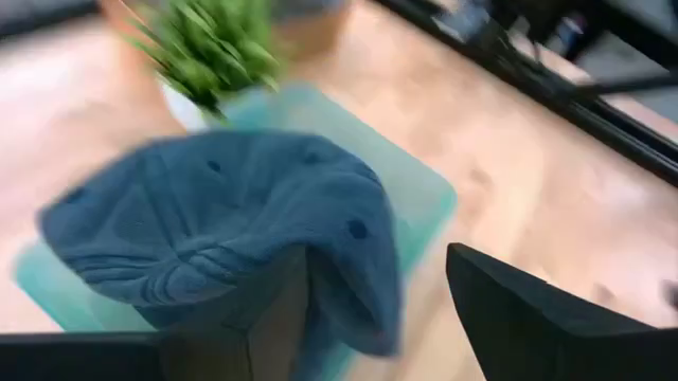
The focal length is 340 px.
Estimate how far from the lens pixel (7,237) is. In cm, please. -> 25.5 centimetres
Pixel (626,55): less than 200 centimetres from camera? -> yes
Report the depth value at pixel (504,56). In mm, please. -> 539 millimetres
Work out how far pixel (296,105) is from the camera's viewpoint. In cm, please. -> 34.6 centimetres
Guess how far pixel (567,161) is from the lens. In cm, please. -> 47.4 centimetres
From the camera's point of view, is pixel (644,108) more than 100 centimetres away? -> no
